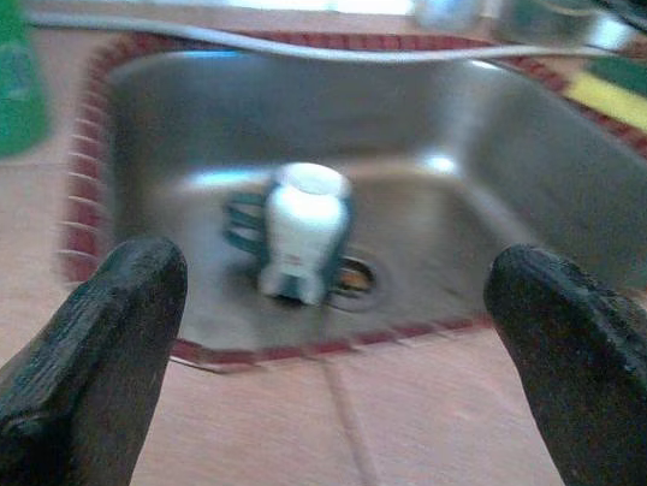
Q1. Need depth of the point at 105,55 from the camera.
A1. Along the camera's viewing axis, the point at 105,55 is 35.2 centimetres out.

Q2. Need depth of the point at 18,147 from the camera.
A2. Along the camera's viewing axis, the point at 18,147 is 24.4 centimetres out.

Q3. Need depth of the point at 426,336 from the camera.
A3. Along the camera's viewing axis, the point at 426,336 is 20.2 centimetres out.

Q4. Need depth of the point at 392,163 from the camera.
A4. Along the camera's viewing axis, the point at 392,163 is 54.7 centimetres out.

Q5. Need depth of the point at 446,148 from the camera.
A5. Along the camera's viewing axis, the point at 446,148 is 54.8 centimetres out.

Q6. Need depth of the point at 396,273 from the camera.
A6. Along the camera's viewing axis, the point at 396,273 is 47.0 centimetres out.

